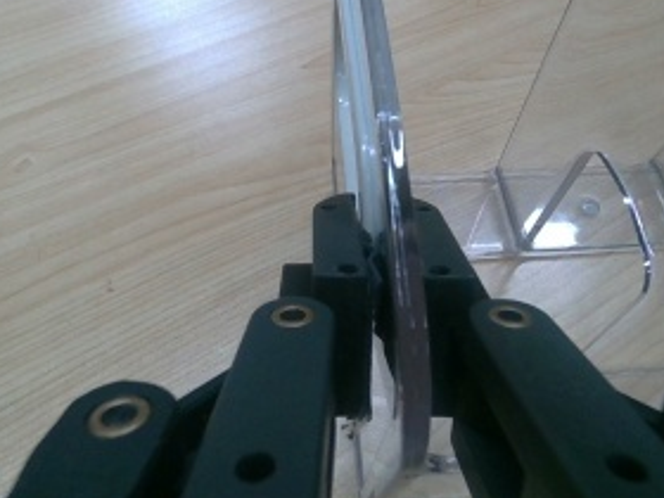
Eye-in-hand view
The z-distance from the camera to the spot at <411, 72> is 11.4 in.
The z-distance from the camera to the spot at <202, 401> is 2.7 in.
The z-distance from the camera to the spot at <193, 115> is 10.8 in.
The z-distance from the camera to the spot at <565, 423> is 2.2 in.
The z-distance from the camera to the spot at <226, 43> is 12.0 in.
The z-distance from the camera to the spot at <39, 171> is 10.0 in.
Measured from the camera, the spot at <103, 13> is 12.6 in away.
